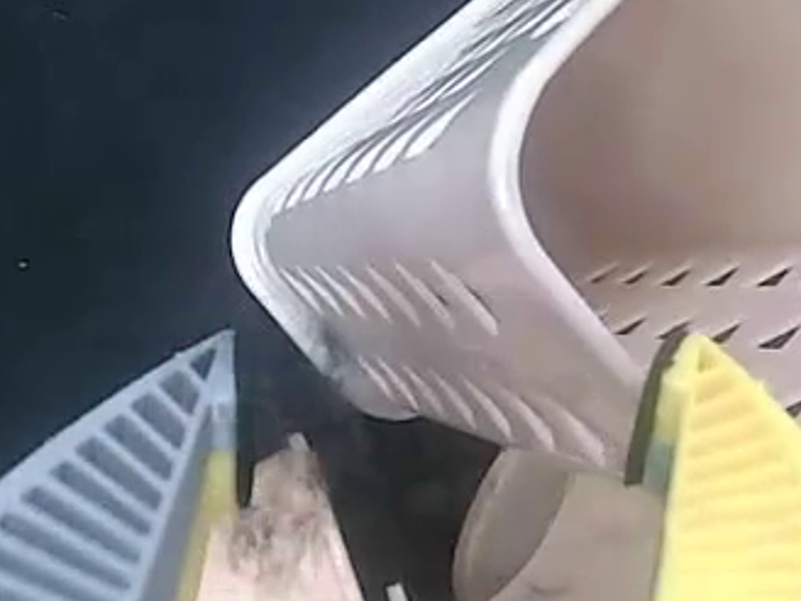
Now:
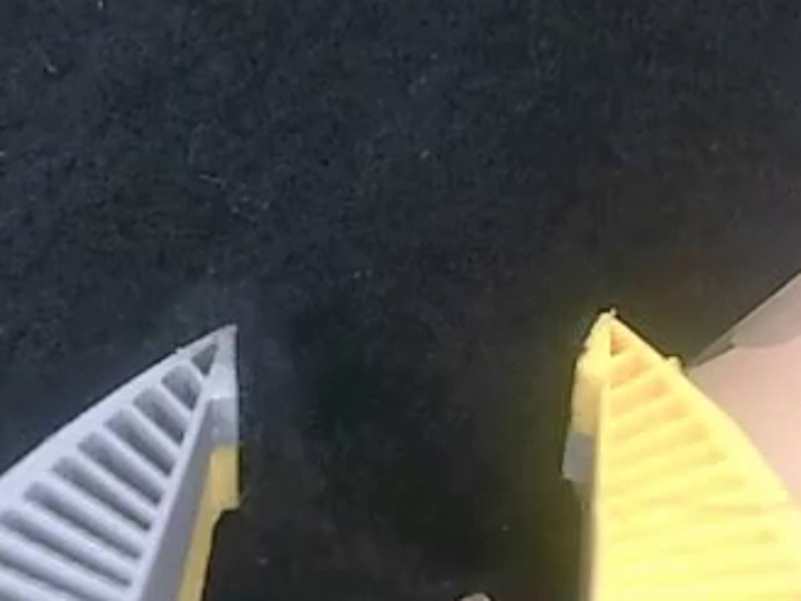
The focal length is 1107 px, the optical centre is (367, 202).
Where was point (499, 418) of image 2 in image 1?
out of view
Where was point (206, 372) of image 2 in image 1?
on the gripper
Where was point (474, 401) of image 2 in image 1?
out of view
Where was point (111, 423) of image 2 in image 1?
on the gripper
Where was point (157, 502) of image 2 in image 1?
on the gripper
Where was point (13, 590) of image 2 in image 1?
on the gripper
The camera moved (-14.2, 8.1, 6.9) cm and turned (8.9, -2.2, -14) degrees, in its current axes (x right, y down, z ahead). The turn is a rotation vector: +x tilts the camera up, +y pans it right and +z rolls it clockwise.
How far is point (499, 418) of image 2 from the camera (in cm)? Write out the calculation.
Match in image 1: out of view, so can't triangulate
Depth ≈ 15.6 cm
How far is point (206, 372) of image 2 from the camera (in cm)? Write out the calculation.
Match in image 1: it moves with the camera, so can't triangulate
Depth ≈ 11.9 cm
